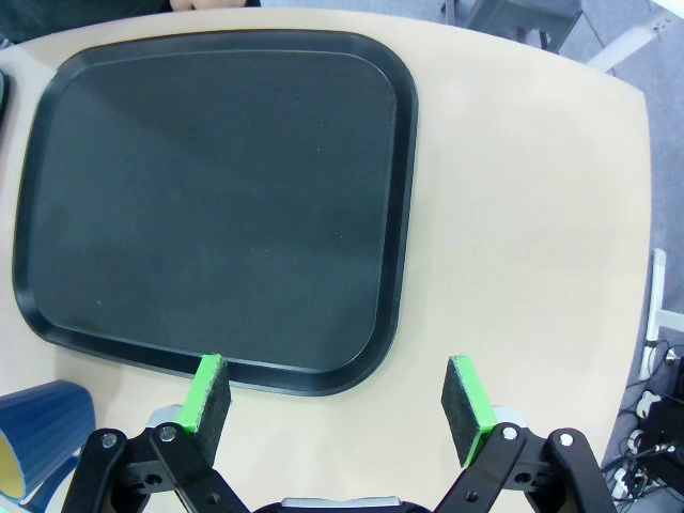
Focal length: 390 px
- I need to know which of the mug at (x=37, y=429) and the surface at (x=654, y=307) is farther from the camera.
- The surface at (x=654, y=307).
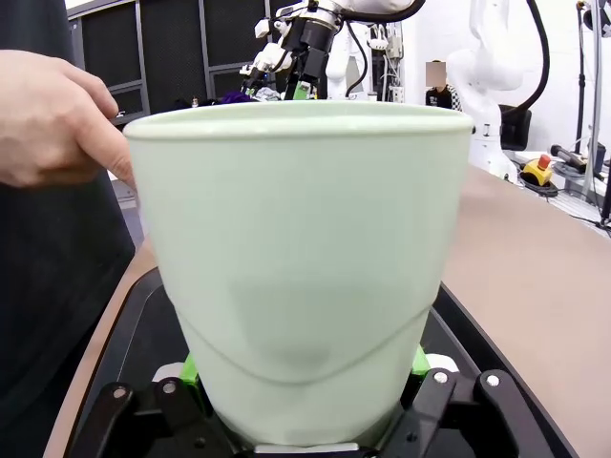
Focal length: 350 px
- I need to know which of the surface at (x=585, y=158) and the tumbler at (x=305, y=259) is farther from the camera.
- The surface at (x=585, y=158).
